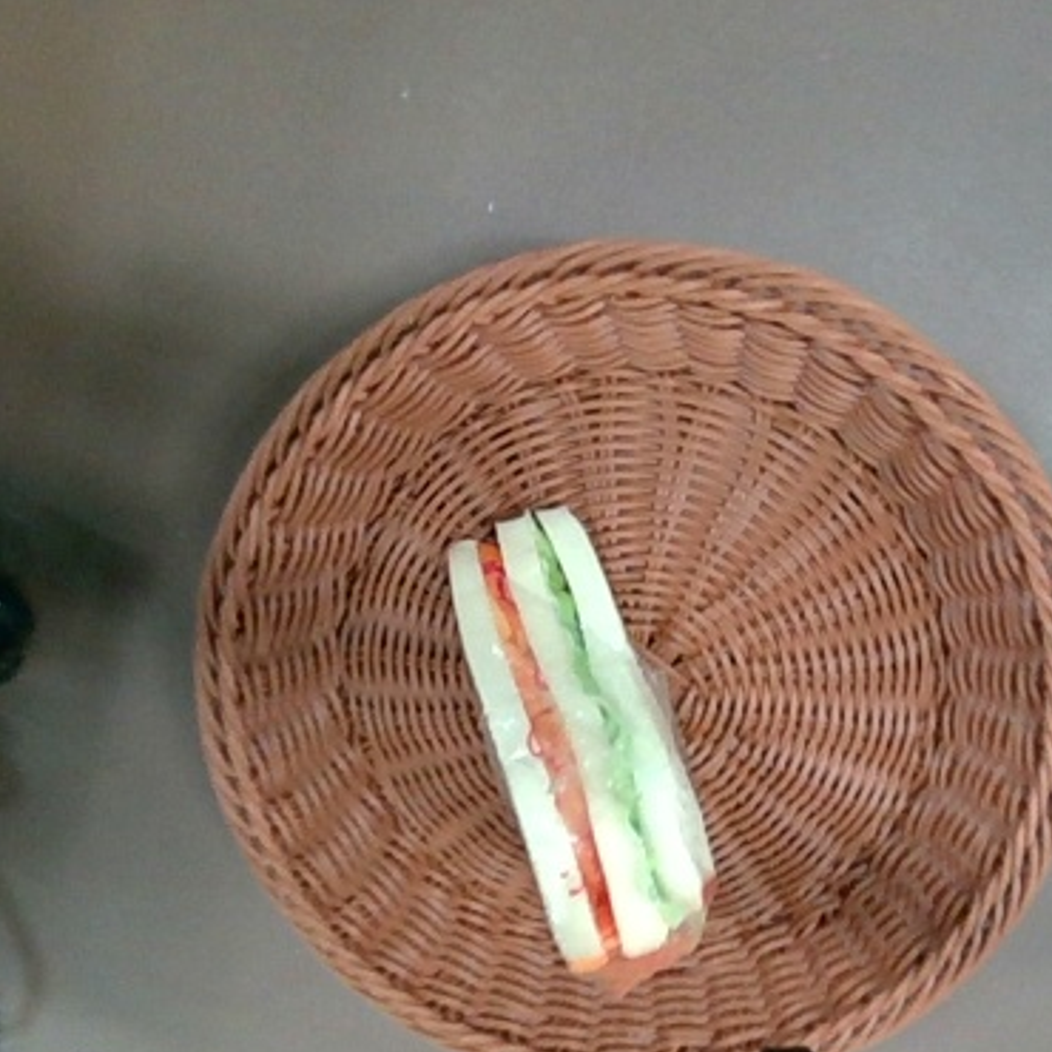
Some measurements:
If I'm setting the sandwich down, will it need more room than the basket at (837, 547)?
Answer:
No
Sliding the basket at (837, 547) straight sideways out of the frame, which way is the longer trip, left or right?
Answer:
Left
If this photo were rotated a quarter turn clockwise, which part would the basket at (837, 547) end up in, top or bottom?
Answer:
Bottom
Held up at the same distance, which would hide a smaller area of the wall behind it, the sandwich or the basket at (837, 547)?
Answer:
The sandwich
